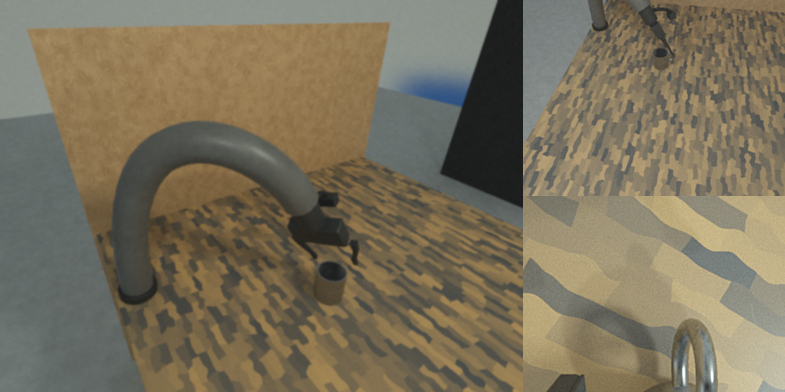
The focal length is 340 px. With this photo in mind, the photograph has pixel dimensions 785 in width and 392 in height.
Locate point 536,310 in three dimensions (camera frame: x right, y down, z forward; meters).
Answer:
(-0.066, 0.009, 0.197)

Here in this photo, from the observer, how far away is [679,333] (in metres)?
0.17

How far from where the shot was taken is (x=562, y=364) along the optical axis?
0.20 m

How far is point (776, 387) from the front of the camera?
220mm

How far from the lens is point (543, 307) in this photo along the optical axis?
19.8 centimetres

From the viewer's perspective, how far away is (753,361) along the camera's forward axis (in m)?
0.22

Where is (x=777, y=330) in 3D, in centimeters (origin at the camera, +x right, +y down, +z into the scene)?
(8.6, 2.5, 22.5)

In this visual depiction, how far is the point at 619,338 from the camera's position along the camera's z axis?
8.04 inches

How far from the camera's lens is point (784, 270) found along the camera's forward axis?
0.761ft

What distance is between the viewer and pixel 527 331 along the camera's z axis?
0.20 meters

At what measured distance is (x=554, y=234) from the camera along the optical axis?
0.20 m
